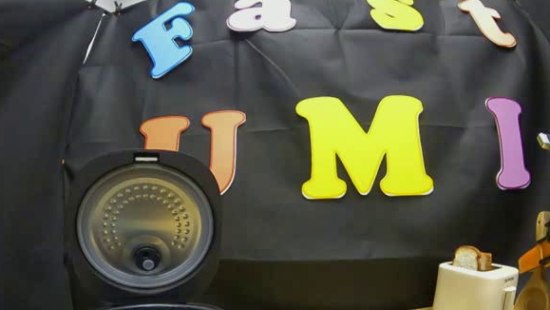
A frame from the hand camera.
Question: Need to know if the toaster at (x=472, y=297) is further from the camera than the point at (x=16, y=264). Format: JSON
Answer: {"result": false}

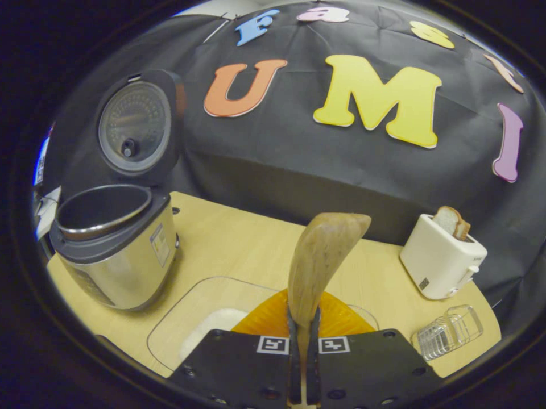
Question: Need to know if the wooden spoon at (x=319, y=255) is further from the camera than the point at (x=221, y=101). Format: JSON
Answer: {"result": false}

